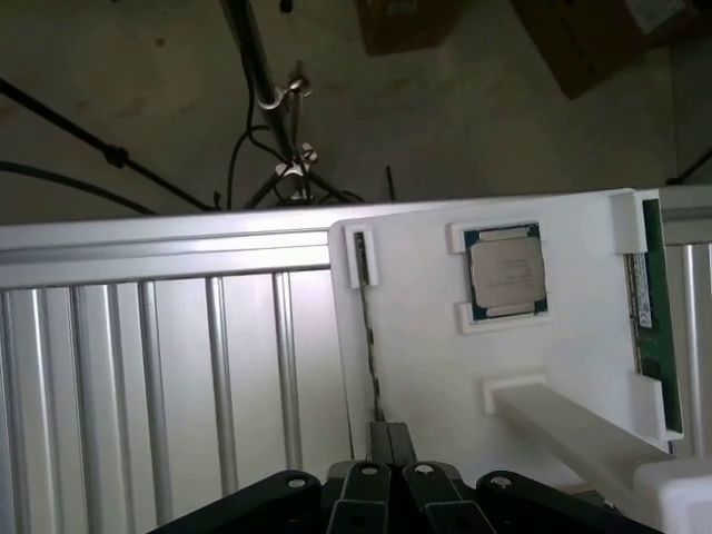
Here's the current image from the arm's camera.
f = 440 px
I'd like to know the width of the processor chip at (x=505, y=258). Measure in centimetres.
Approx. 4.4 cm
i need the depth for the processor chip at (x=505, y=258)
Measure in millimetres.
Approx. 251 mm
